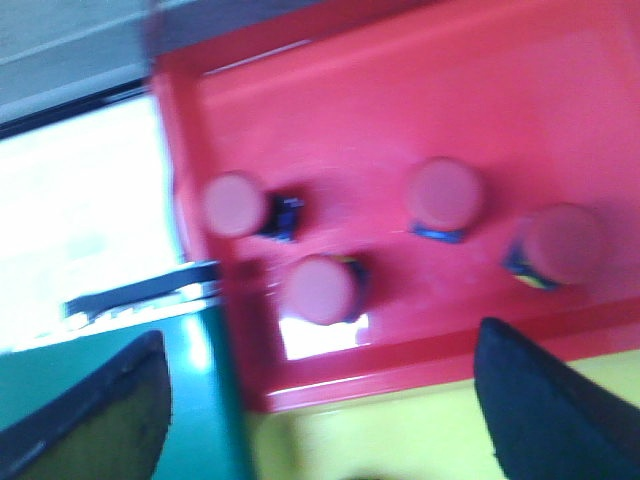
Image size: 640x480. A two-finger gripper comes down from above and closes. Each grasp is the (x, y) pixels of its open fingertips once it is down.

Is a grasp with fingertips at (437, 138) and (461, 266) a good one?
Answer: Yes

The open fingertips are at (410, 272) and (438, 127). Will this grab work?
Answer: Yes

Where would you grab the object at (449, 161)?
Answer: [[388, 192], [499, 213]]

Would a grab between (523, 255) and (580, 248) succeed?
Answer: No

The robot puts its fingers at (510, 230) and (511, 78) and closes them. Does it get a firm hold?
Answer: No

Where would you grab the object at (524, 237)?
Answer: [[531, 191], [571, 304]]

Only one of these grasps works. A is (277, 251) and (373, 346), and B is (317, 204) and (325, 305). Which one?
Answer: A

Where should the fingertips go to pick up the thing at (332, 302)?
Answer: [[326, 237], [335, 341]]

